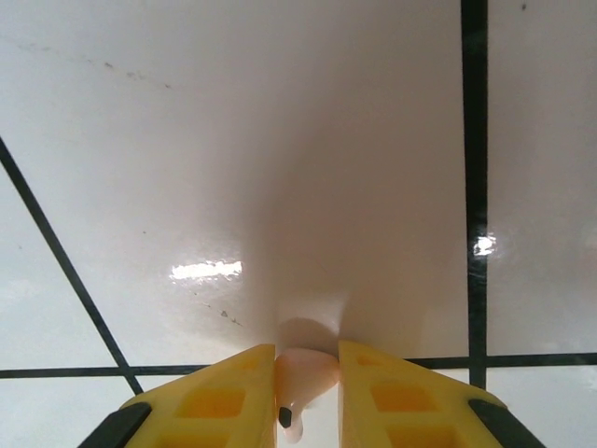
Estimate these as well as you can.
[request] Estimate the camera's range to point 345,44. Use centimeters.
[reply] Around 6.2 cm
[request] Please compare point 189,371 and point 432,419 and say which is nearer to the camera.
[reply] Point 432,419
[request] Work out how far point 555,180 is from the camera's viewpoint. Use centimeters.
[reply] Around 6.6 cm
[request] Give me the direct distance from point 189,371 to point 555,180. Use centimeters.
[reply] Around 10.2 cm
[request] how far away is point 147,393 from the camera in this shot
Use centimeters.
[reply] Around 6.8 cm
